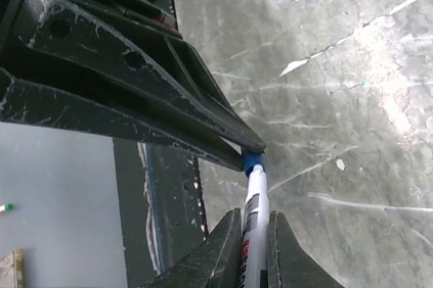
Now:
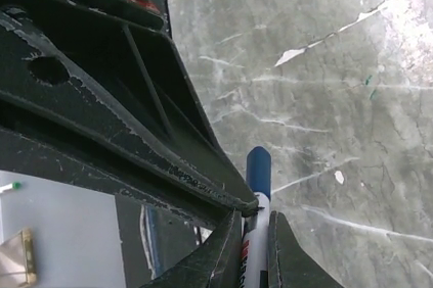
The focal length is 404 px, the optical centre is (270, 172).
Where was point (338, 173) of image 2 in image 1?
[339, 161]
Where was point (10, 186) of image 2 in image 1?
[2, 208]
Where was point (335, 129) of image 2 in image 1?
[335, 124]
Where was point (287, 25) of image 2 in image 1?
[291, 41]
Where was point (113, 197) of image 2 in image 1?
[116, 207]
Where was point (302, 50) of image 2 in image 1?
[305, 61]
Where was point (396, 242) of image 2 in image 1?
[393, 215]
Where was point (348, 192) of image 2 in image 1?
[349, 176]
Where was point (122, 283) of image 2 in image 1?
out of view
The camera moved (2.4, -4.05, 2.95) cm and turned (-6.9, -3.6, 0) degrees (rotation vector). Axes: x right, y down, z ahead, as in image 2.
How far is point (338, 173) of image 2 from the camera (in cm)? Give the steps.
Match in image 1: (339, 161)
Lens distortion: small
Corrected for the turn = (339, 161) rotated by (6.9, 3.6, 0) degrees = (366, 111)
Disparity in y = 111 - 173 = -62 px
Pixels from centre = 111 - 172 = -61 px
Depth = (focal length * move down - pixels from centre * move ahead) / disparity = (404 * (-4.05) - (-61) * 2.95) / (-62) = (-1636.2 - (-179.95)) / (-62) = -1456.25 / (-62) = 23.5 cm
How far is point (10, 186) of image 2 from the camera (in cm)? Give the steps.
Match in image 1: (2, 208)
Lens distortion: small
Corrected for the turn = (2, 208) rotated by (6.9, 3.6, 0) degrees = (38, 159)
Disparity in x = 38 - 10 = 28 px
Pixels from centre = 38 - 270 = -232 px
Depth = (focal length * move right - pixels from centre * move ahead) / disparity = (404 * 2.4 - (-232) * 2.95) / 28 = (969.6 - (-684.4)) / 28 = 1654 / 28 = 59.1 cm
